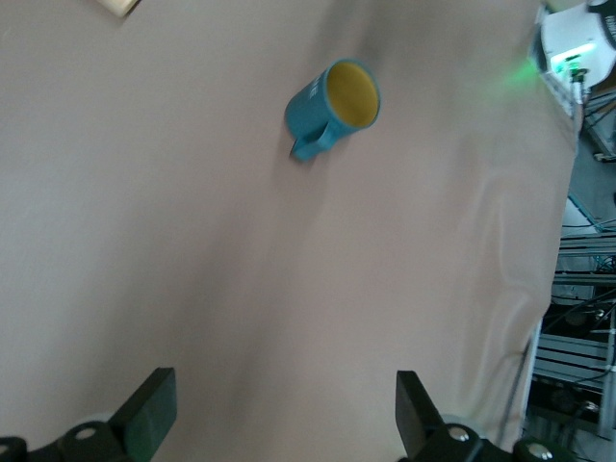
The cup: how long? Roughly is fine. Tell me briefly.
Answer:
Roughly 12 cm.
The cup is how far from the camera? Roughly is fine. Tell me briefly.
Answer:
Depth: 40 cm.
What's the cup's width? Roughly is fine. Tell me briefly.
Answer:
Around 7 cm across.
